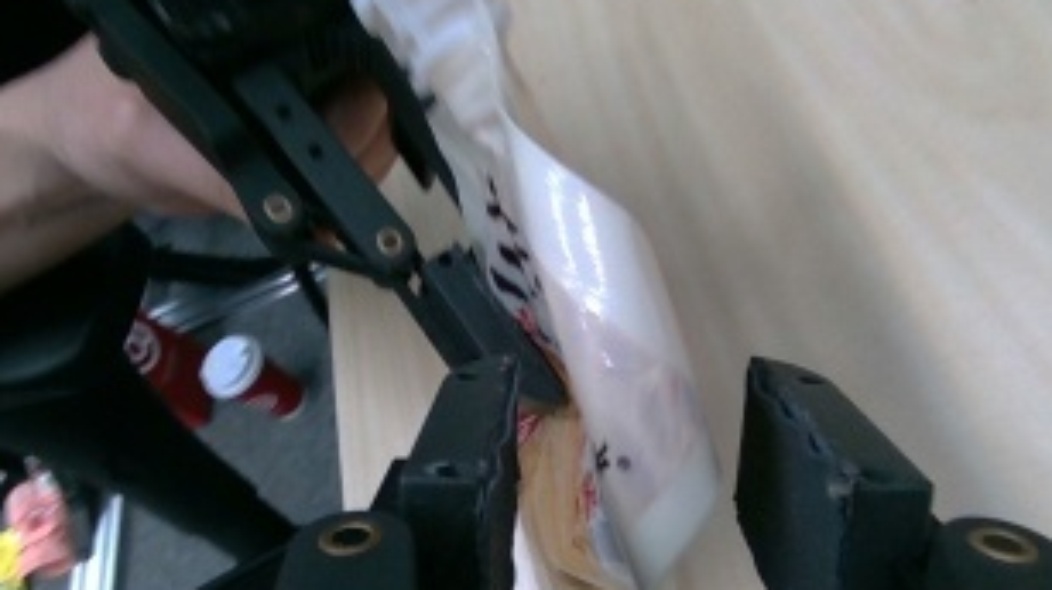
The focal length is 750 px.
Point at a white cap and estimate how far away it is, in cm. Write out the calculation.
Position in the image: (234, 361)
Edge pixels: (208, 390), (256, 341)
Size in pixels = √((256 − 208)² + (390 − 341)²) = 69 px
Real size ≈ 9.5 cm
Distance from the camera = focal length × real size ÷ size in pixels = 750 × 9.5 ÷ 69 = 103.3 cm
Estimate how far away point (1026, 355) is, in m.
0.197
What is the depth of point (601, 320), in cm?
12.0
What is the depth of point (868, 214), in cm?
23.2
